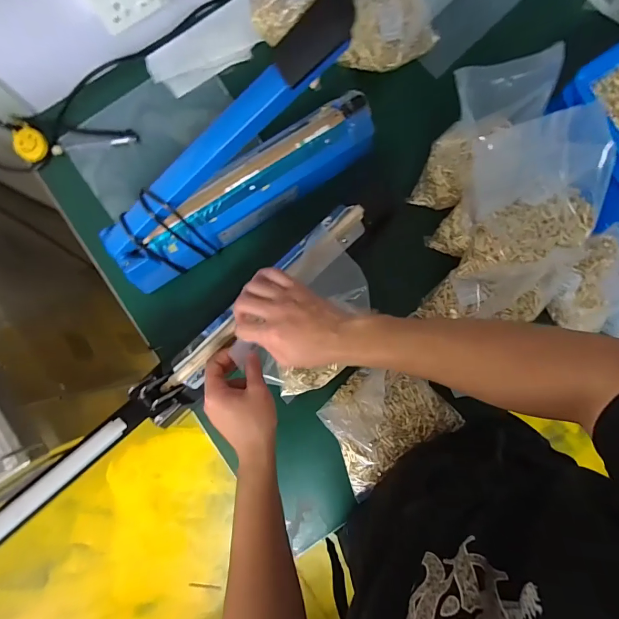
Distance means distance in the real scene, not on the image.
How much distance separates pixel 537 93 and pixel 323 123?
0.259 m

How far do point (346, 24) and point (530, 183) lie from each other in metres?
0.276

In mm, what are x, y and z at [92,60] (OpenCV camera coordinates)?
(-311, -354, 574)

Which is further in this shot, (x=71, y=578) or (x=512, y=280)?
(x=71, y=578)

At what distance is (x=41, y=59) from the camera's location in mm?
534

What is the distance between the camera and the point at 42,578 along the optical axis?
1.197 m

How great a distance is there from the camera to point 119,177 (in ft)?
1.931

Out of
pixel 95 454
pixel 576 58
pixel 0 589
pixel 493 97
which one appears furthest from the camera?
pixel 0 589

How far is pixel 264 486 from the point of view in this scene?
0.381m

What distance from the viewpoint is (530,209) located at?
0.479m

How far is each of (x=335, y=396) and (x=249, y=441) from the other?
19.4cm

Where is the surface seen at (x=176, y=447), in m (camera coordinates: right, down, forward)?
(-0.454, 0.475, 1.325)

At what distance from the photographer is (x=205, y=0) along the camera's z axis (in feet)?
1.970

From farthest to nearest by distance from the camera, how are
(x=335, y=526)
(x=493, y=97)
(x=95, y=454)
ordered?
(x=335, y=526)
(x=493, y=97)
(x=95, y=454)

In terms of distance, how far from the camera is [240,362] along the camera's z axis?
451 millimetres

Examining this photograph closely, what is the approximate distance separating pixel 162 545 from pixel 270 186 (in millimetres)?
1291

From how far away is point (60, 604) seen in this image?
1204 mm

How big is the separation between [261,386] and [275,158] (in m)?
0.297

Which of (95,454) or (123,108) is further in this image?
(123,108)

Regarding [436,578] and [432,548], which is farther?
[432,548]

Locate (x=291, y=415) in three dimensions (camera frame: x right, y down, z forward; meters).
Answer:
(-0.028, 0.167, 0.607)

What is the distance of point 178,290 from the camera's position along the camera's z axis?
1.906 feet

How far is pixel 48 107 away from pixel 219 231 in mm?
319
